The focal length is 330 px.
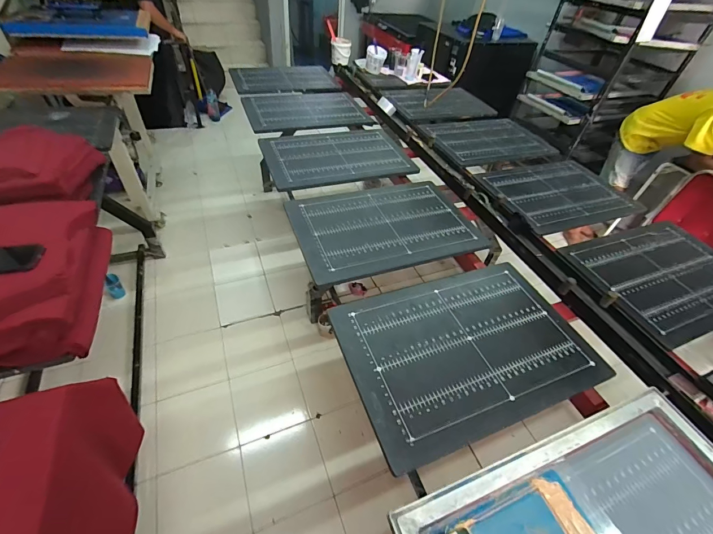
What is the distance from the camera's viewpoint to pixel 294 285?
2.10 metres

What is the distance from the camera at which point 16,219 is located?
806mm

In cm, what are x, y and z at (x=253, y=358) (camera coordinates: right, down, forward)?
(-53.4, 47.8, 173.2)

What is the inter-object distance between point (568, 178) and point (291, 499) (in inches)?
71.99

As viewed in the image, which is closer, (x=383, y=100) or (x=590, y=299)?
(x=590, y=299)

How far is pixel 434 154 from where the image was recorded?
155.1 centimetres

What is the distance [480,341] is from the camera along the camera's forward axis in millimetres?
840

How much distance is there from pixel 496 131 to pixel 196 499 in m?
2.31

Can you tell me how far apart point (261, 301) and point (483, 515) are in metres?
1.65

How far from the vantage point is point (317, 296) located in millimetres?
1748

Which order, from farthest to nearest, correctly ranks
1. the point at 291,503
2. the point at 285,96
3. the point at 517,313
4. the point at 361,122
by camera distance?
the point at 285,96, the point at 361,122, the point at 291,503, the point at 517,313

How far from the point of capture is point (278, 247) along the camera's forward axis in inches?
89.32

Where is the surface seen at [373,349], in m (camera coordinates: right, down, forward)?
(0.041, 0.196, 0.793)

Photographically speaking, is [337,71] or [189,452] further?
[337,71]

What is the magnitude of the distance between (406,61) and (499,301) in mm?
2233

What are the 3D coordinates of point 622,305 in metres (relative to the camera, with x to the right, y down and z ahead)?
(0.786, 0.114, 0.981)

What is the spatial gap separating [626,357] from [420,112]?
167.1cm

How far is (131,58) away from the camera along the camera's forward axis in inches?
76.52

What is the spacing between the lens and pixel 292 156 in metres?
1.39

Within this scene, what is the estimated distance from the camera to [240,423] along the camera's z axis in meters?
1.50

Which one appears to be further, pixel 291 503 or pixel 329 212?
pixel 291 503

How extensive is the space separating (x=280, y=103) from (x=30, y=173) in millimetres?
1262

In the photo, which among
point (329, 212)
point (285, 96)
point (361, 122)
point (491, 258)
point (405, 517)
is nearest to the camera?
point (405, 517)
